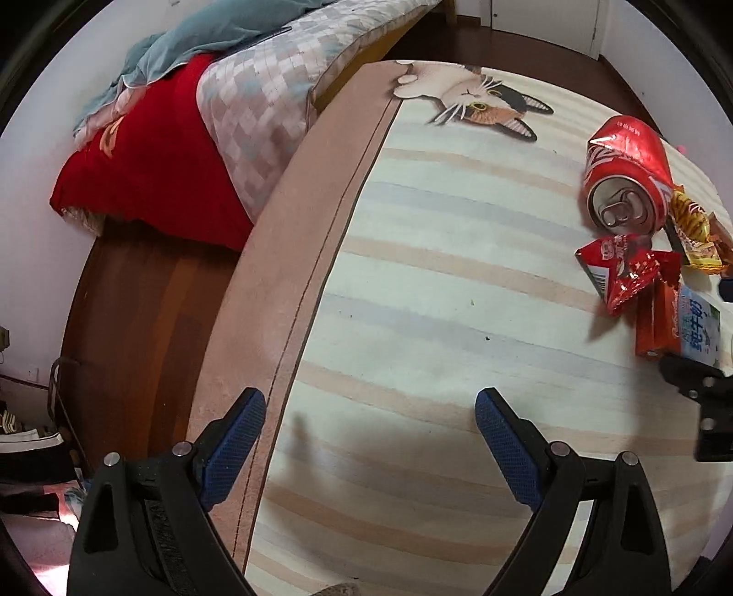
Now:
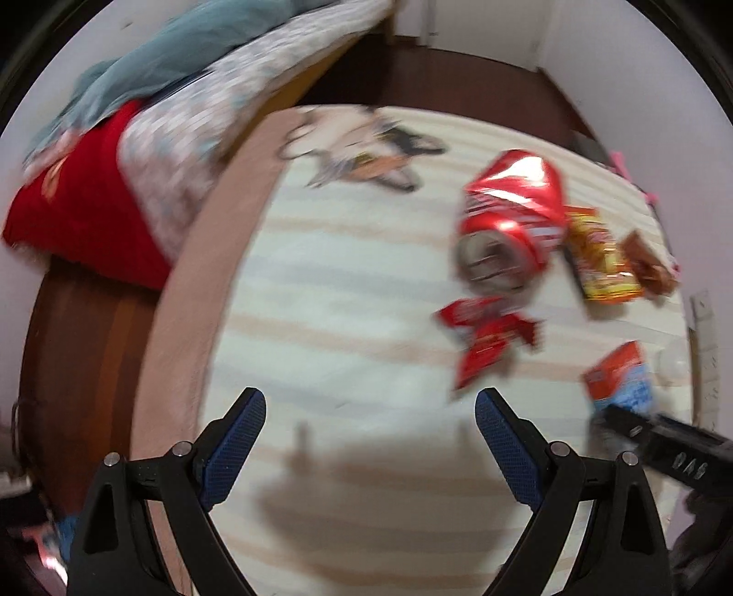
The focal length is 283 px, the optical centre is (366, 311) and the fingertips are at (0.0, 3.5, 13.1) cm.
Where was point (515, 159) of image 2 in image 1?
[625, 122]
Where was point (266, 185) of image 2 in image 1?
[380, 120]
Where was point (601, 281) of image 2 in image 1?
[695, 252]
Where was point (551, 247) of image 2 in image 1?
[667, 203]
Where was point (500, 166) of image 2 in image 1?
[614, 126]
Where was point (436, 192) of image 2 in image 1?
[551, 145]
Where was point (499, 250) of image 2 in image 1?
[626, 198]
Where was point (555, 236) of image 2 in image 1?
[669, 194]
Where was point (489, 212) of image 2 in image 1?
[617, 162]
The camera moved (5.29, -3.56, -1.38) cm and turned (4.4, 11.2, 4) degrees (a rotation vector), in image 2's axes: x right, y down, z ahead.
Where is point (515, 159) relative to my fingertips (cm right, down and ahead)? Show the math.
Match in image 1: (625, 122)
Lens distortion: too large to triangulate
Depth ≈ 17.2 cm
Right of the camera ≈ 11.4 cm
Down from the camera ≈ -11.7 cm
From the fingertips = (right, down, depth) − fingertips = (11.4, -11.7, 17.2) − (0.0, 3.5, 13.1) = (11.4, -15.2, 4.1) cm
Between the fingers? no
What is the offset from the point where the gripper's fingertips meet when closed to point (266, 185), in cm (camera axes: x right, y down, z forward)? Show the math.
Match in image 1: (380, 120)
Lens distortion: too large to triangulate
Depth ≈ 23.8 cm
Right of the camera ≈ -9.5 cm
Down from the camera ≈ -12.0 cm
From the fingertips = (right, down, depth) − fingertips = (-9.5, -12.0, 23.8) − (0.0, 3.5, 13.1) = (-9.5, -15.5, 10.7) cm
Between the fingers? no
